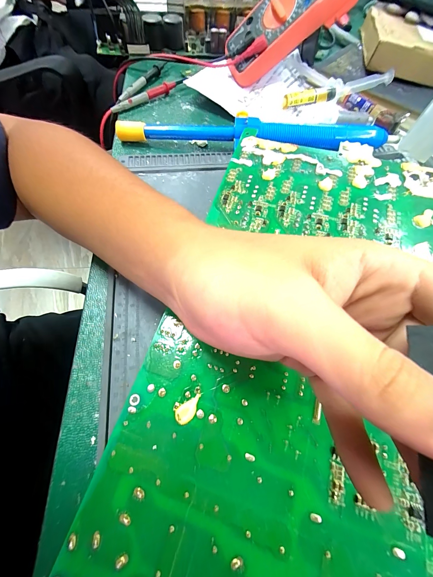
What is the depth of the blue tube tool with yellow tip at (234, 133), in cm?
27.0
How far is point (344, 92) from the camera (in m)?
0.310
